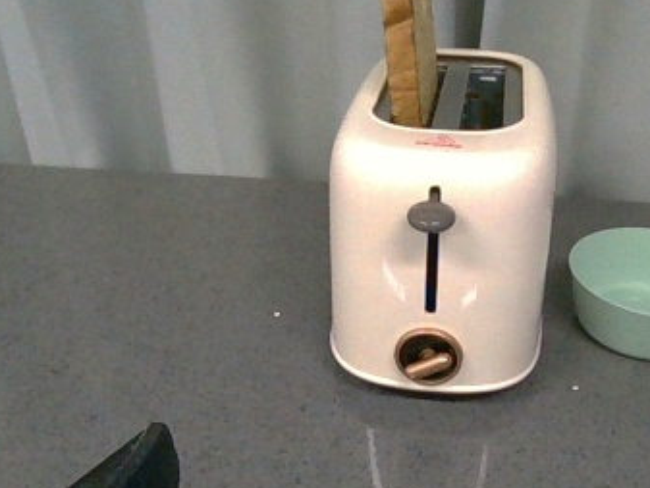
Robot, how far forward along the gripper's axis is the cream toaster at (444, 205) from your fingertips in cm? The cream toaster at (444, 205): 27.9 centimetres.
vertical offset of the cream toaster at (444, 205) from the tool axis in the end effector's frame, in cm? You'd move 8.5 centimetres down.
